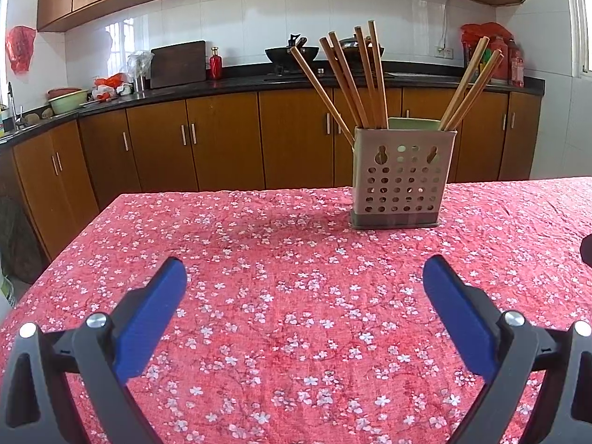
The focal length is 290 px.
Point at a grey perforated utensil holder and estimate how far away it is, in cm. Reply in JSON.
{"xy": [401, 164], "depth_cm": 35.7}
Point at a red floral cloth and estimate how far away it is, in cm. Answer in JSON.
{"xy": [305, 350], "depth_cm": 21.9}
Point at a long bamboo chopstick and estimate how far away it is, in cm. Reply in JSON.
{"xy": [479, 50], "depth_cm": 26.9}
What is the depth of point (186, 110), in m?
1.395
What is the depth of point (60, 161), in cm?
117.2
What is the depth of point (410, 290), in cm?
27.8
